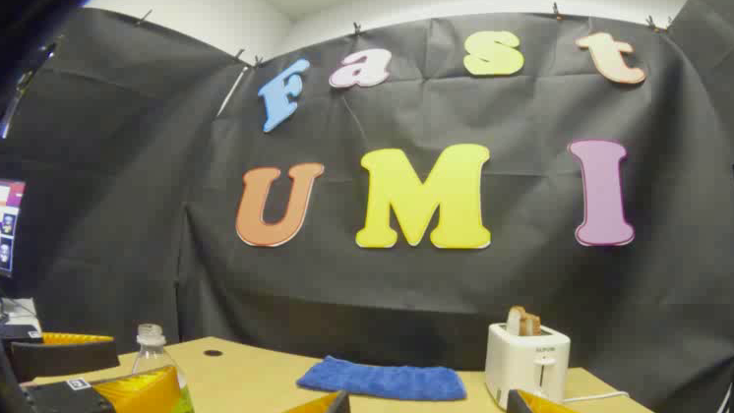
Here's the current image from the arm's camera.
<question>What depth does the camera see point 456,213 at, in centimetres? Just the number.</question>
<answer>75.8</answer>
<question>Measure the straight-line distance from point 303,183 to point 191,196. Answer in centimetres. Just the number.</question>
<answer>54.0</answer>
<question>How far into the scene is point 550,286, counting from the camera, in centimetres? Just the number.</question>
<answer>60.5</answer>
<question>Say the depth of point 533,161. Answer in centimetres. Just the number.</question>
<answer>70.4</answer>
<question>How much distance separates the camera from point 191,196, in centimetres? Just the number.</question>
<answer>113.6</answer>
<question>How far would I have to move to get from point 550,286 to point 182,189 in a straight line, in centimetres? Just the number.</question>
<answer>132.7</answer>
